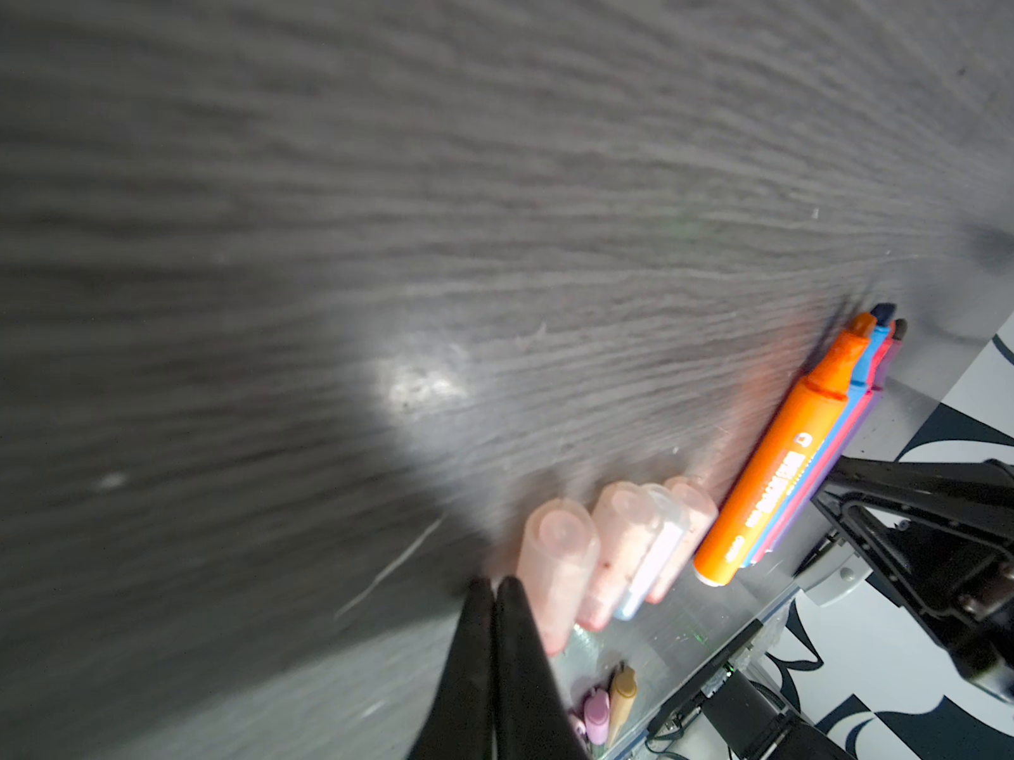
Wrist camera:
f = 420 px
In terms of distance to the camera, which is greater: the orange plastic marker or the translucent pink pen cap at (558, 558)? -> The orange plastic marker.
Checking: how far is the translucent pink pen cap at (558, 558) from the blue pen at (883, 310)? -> About 13.7 centimeters.
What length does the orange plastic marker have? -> About 11.8 centimeters.
